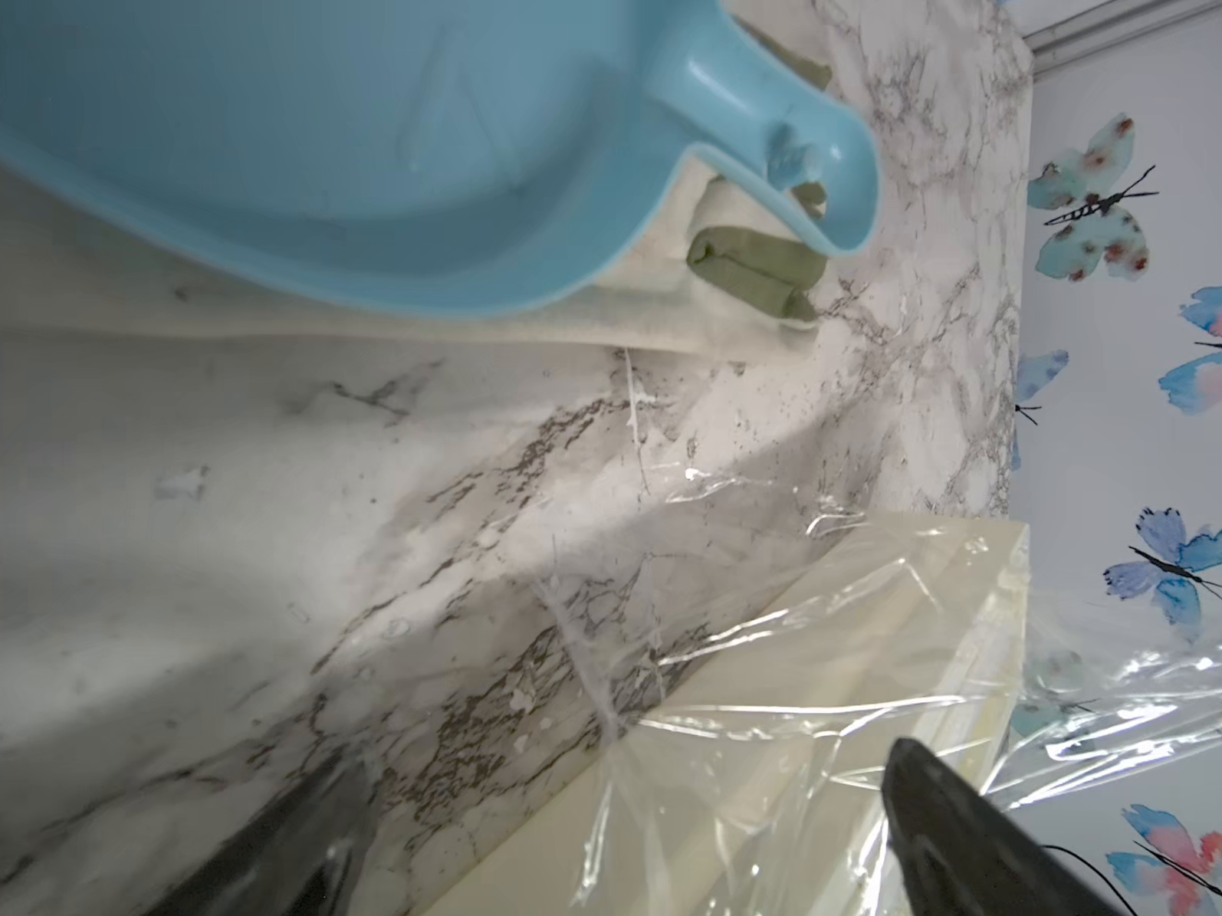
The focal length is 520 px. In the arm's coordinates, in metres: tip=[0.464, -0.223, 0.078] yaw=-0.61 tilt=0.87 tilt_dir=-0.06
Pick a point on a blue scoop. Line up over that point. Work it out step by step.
Blue scoop: pixel (429, 158)
Where the gripper would land: (470, 665)
Offset right in the image ≈ -0.016 m
Offset up in the image ≈ 0.110 m
Image right, in the arm's axes = (cos(yaw), sin(yaw)) = (cos(-0.61), sin(-0.61)) = (0.820, -0.573)
Image up, in the arm's axes = (-sin(yaw), cos(yaw)) = (0.573, 0.820)
Move = offset right · image right + offset up · image up = -0.016 · (0.820, -0.573) + 0.110 · (0.573, 0.820) = (0.050, 0.099) m
New position = tip + move = (0.464, -0.223) + (0.050, 0.099) = (0.514, -0.124) m
Length of the move = √(0.050² + 0.099²) = 0.111 m
Lined up to begin with (within 0.02 m)? 0.111 ≥ 0.02, so no
